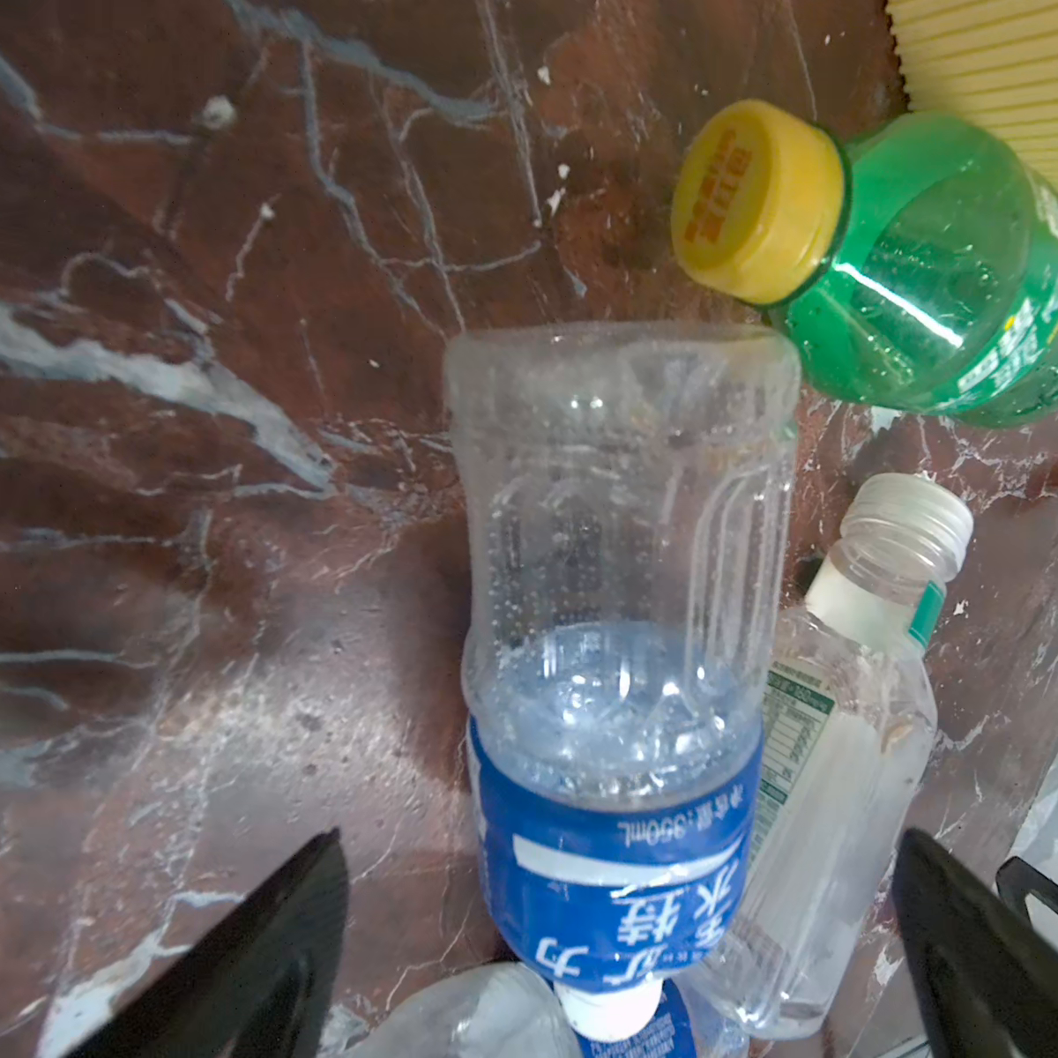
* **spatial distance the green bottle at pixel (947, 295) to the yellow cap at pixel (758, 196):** 2.0 inches
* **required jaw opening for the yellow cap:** 1.2 inches
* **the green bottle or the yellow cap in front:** The yellow cap
